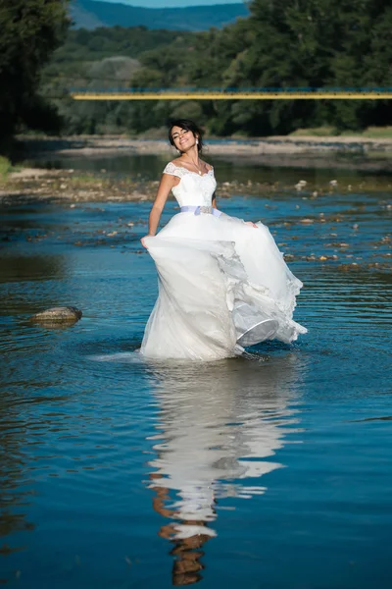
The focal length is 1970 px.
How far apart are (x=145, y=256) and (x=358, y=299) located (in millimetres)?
8957

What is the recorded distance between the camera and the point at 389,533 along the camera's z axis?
366 inches

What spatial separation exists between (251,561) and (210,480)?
1808 millimetres

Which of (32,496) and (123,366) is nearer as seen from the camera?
(32,496)

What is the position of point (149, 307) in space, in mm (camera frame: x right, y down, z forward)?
(-499, 142, 21188)

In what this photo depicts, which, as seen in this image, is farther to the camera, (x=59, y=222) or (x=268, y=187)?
(x=268, y=187)

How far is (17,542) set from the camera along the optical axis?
9343 mm

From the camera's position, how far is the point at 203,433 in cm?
1233

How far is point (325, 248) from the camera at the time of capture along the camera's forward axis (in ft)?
101

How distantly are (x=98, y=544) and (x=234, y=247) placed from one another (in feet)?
25.5

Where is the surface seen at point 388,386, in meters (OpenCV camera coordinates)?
(1.40, 0.67, 14.37)

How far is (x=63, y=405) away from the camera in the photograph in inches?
544

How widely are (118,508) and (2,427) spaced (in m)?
3.07

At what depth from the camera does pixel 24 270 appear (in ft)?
91.8

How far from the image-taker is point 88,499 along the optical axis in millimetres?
10257

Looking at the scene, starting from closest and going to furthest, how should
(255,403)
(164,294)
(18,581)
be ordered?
(18,581) → (255,403) → (164,294)

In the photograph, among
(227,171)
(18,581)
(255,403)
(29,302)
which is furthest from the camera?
(227,171)

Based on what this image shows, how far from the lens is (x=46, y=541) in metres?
9.32

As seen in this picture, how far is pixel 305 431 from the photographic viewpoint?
1226 cm

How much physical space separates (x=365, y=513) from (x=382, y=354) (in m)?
6.62

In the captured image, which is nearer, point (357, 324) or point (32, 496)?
point (32, 496)

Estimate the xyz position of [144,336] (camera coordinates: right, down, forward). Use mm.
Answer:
(-435, 352, 16681)

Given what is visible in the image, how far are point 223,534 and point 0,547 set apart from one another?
3.45 feet
